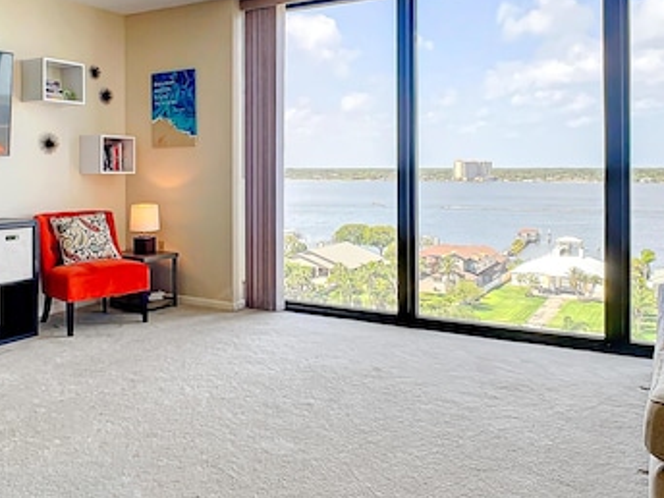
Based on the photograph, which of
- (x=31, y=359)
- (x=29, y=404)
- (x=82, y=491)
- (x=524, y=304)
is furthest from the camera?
(x=524, y=304)

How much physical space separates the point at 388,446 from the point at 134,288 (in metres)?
2.60

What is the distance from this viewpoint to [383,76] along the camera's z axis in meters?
4.97

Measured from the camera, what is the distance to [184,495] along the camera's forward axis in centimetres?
237

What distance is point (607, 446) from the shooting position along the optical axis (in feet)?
9.51

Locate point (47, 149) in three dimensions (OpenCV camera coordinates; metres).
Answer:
(-2.22, -0.77, 5.00)

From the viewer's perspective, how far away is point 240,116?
17.2 feet

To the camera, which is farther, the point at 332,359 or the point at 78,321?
the point at 78,321

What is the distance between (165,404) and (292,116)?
2.81 m

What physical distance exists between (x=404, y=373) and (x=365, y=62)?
241cm

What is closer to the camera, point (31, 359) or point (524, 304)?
point (31, 359)

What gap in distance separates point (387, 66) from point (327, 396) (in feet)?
8.57

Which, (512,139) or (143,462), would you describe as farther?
(512,139)

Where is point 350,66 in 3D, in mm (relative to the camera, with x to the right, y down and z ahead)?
(136, -1409, 5106)

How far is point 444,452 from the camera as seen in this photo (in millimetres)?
2799

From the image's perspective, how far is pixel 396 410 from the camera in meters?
3.25

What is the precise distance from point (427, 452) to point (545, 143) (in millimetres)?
2502

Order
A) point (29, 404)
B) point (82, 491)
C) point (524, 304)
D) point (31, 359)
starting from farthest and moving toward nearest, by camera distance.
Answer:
point (524, 304) → point (31, 359) → point (29, 404) → point (82, 491)

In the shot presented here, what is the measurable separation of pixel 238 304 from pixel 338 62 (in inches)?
81.3

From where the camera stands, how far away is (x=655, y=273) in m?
4.36

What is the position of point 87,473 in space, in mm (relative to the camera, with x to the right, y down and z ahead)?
(-900, 818, 2494)

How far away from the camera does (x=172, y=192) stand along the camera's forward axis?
5557mm

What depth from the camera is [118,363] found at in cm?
386
